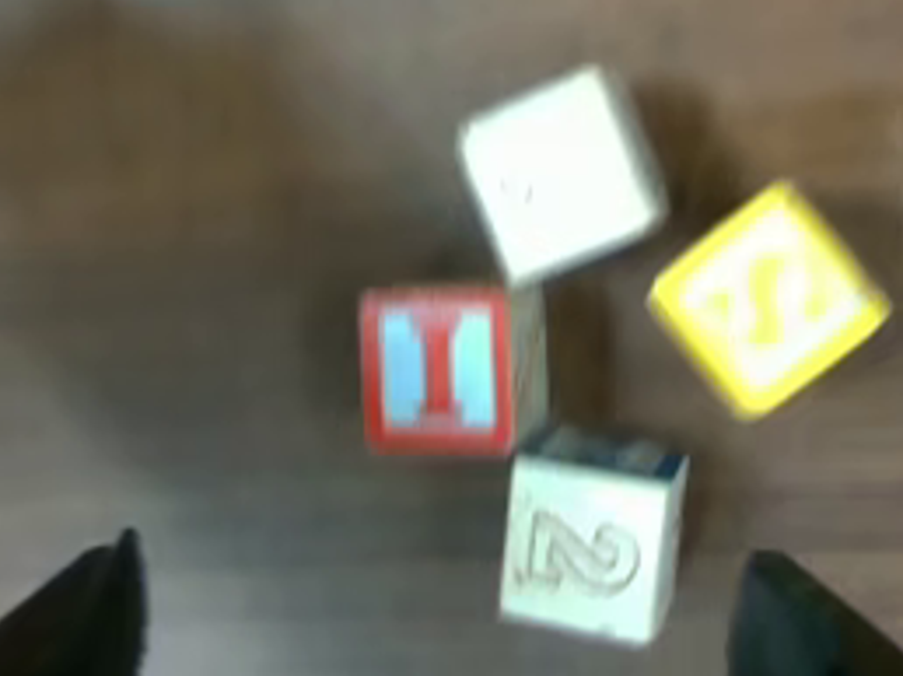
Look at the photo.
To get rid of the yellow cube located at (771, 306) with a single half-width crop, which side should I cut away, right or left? Right
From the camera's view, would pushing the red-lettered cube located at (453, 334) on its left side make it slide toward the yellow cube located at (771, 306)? Yes
